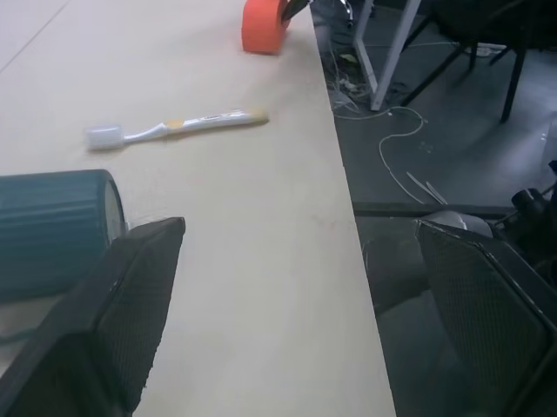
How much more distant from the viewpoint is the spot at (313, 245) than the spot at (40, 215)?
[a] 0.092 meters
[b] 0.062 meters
a
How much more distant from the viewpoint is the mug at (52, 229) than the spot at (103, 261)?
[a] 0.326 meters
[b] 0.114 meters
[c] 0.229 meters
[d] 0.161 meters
b
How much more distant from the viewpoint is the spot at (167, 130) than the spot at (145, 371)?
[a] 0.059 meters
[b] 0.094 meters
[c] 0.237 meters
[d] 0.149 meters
c
